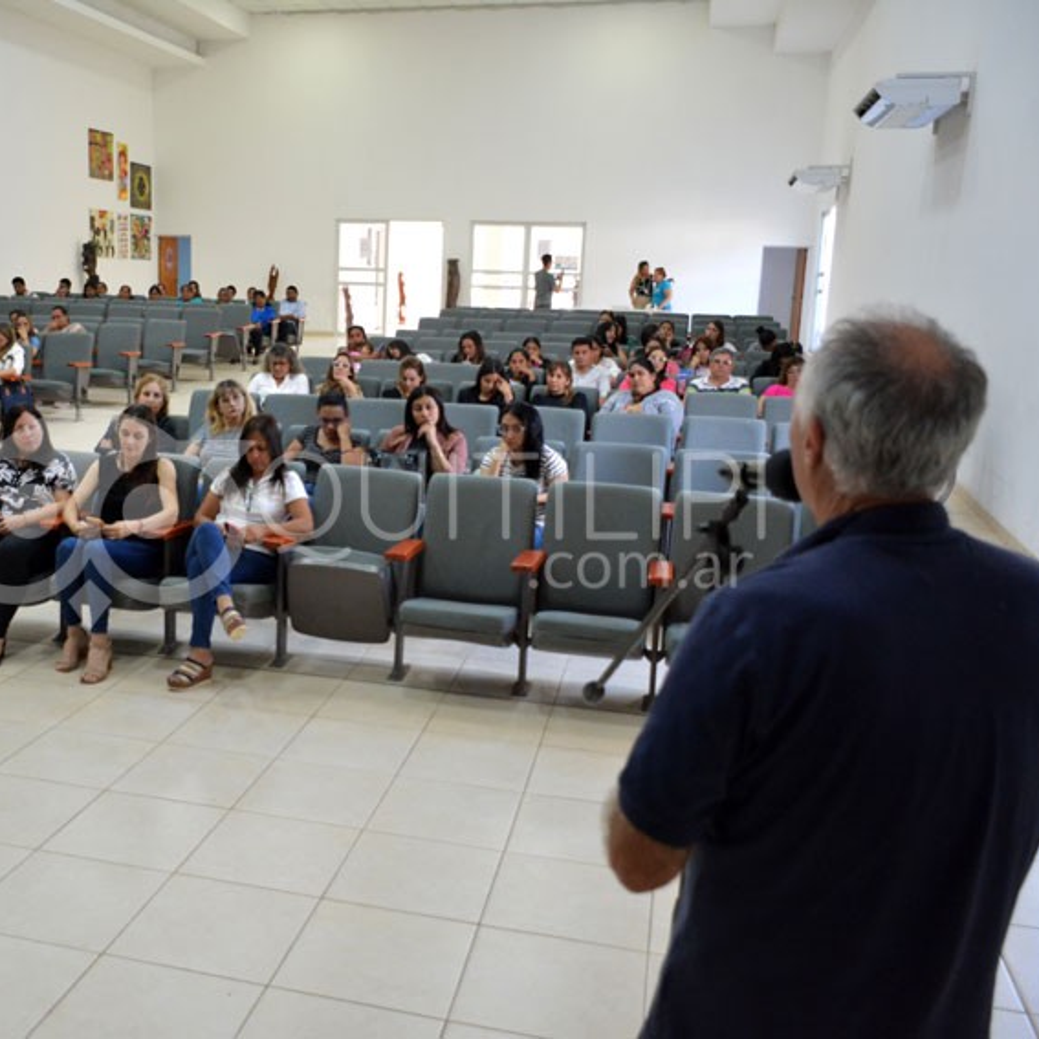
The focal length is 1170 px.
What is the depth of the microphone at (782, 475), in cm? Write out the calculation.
Edges: (778, 450), (789, 502)
Physical size across the view ≈ 6.1 cm
Size in the image = √((789 - 778)² + (502 - 450)²) = 53 px
Distance = focal length × physical size / size in the image = 1170 × 6.1 / 53 = 134.7 cm
